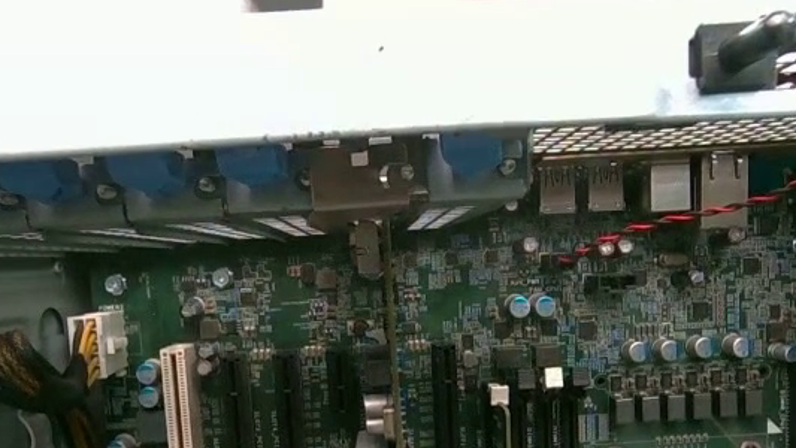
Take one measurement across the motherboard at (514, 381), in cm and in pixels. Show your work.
Actual size: about 26.4 cm
Opposite edges: (131, 366), (787, 392)
Apparent size = sqrt((787 - 131)^2 + (392 - 366)^2) = 657 px
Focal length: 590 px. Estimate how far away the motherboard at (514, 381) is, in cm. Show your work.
Distance from the camera = focal length * actual size / apparent size = 590 * 26.4 / 657 = 23.7 cm
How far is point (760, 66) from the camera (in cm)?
7.9
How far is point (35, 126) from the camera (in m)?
0.077
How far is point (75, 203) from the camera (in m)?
0.119
